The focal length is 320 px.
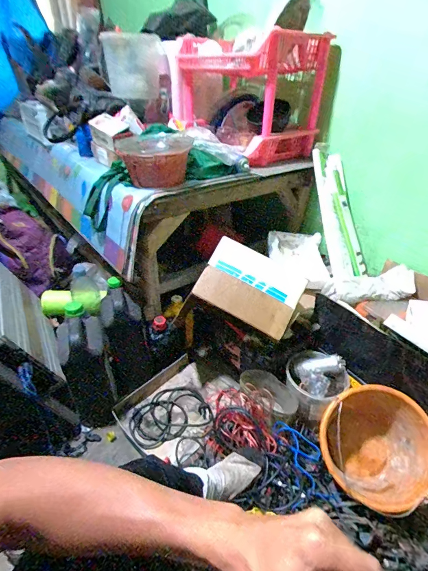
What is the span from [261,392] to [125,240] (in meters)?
0.56

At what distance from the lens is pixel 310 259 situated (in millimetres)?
1134

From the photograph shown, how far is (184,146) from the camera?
89.4cm

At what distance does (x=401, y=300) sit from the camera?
973 millimetres

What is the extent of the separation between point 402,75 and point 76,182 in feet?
3.31

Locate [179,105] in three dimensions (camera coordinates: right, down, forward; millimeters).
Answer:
(-129, -675, 1190)

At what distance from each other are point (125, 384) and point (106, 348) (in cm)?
14.2

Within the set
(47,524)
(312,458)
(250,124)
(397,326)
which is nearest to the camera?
(47,524)

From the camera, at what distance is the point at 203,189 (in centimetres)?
92.9

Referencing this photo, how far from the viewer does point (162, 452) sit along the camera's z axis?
2.771 ft

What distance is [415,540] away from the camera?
2.208ft

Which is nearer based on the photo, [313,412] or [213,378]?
[313,412]

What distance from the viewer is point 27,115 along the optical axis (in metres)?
1.31

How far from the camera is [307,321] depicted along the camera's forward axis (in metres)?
0.95

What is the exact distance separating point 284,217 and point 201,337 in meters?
0.54

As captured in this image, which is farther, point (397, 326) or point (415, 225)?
point (415, 225)

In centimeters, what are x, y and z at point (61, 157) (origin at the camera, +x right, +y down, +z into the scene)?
(-59.3, -49.6, 122.8)

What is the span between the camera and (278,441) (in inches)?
31.85

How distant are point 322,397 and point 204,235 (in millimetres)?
591

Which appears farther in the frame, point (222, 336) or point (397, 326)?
point (222, 336)

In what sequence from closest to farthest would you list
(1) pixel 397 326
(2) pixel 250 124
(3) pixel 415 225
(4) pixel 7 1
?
(1) pixel 397 326 < (3) pixel 415 225 < (2) pixel 250 124 < (4) pixel 7 1

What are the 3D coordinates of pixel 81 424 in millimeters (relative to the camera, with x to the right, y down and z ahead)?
(-378, 398, 907)

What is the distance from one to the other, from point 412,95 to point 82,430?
4.348 feet
